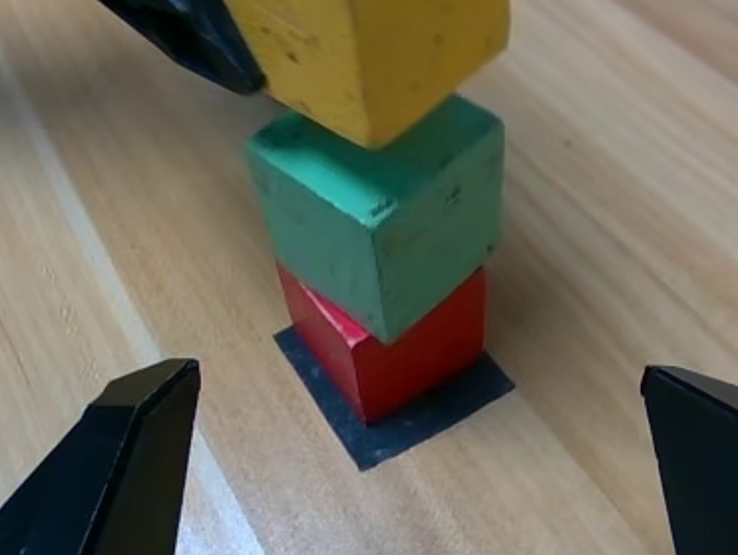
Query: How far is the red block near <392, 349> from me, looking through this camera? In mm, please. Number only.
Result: 196
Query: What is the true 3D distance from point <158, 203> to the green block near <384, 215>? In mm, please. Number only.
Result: 144
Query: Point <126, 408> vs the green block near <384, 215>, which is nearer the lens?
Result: point <126, 408>
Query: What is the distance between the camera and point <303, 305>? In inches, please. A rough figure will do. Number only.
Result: 8
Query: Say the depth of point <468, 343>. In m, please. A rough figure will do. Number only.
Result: 0.21
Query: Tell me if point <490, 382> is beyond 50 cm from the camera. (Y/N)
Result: N.
